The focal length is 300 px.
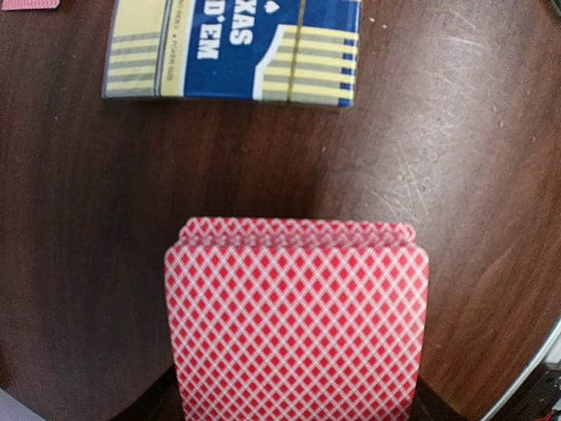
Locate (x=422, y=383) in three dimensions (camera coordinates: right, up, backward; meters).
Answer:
(0.036, -0.045, -0.066)

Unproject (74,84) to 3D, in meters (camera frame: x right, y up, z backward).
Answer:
(-0.101, 0.063, -0.104)

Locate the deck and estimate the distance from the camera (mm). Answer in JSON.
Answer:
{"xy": [298, 324], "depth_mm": 62}

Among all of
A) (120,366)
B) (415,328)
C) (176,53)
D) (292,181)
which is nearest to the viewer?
(415,328)

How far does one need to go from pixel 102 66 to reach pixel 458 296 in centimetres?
20.4

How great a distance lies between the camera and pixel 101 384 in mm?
157

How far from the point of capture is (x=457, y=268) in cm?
12.6

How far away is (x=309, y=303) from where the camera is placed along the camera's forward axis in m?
0.06

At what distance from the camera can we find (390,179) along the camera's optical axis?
0.377ft

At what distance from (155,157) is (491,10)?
168mm

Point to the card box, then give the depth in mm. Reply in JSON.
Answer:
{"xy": [232, 44], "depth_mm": 84}

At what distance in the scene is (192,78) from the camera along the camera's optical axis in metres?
0.09

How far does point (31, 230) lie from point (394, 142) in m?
0.19

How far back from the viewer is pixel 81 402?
0.17 m

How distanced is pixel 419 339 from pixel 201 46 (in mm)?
107

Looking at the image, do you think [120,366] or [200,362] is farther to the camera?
[120,366]

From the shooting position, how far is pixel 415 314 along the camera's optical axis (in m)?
0.06

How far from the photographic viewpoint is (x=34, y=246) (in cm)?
12.8

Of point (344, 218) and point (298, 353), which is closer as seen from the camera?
point (298, 353)
